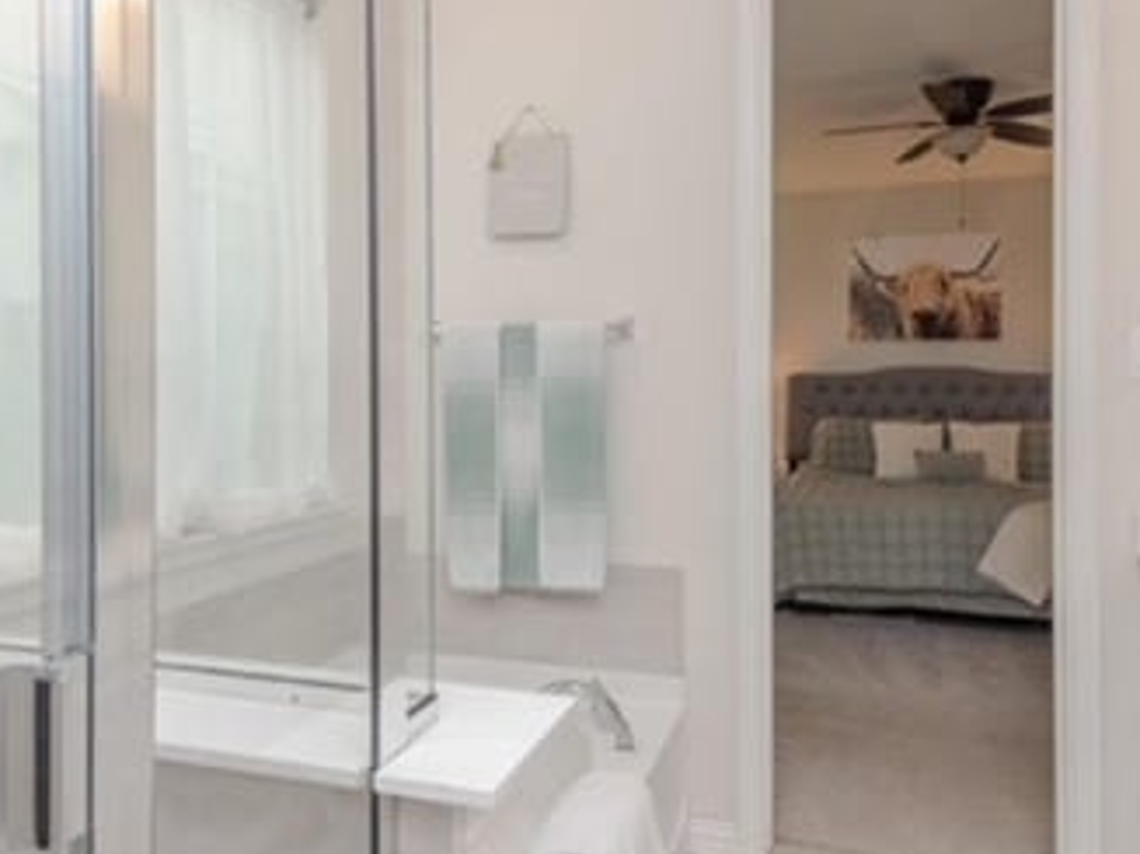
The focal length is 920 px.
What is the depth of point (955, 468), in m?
4.375
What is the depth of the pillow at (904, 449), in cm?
454.1
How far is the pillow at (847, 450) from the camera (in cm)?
482.8
